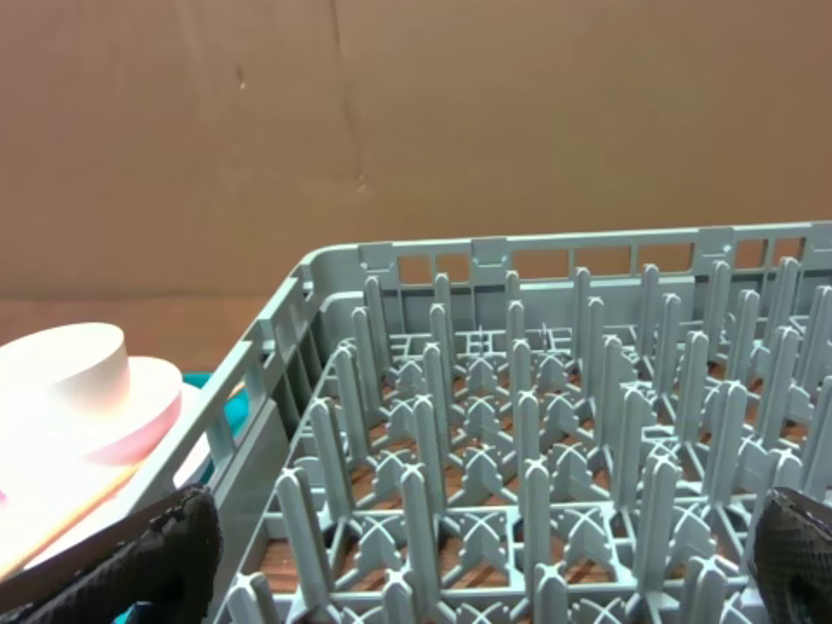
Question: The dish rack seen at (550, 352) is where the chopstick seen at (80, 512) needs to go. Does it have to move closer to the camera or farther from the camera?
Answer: farther

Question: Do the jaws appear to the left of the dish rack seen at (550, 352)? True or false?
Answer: true

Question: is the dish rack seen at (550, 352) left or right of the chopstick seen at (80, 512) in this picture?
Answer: right

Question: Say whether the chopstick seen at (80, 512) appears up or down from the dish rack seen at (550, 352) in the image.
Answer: down

